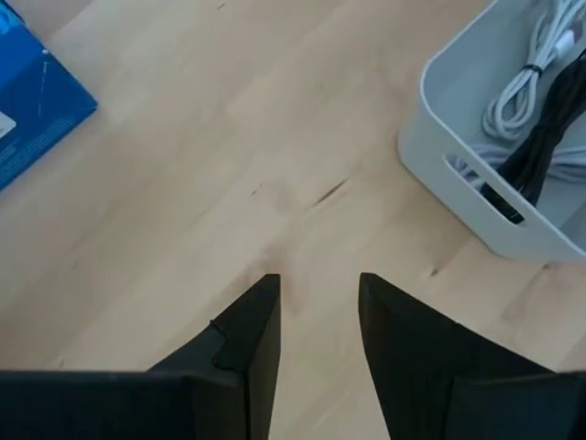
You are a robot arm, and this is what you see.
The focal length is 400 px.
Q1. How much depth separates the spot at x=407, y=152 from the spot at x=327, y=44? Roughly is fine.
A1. Roughly 0.04 m farther from the camera.

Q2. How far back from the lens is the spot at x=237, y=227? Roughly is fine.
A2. Maybe 0.28 m.

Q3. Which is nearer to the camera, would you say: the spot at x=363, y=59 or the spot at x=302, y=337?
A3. The spot at x=302, y=337 sits closer.

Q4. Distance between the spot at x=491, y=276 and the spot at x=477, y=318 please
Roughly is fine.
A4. About 0.03 m, straight-line.

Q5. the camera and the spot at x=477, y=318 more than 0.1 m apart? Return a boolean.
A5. true

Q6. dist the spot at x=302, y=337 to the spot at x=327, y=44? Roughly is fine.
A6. Looks like 0.22 m.

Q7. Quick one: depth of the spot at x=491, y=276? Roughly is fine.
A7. Close to 0.28 m.

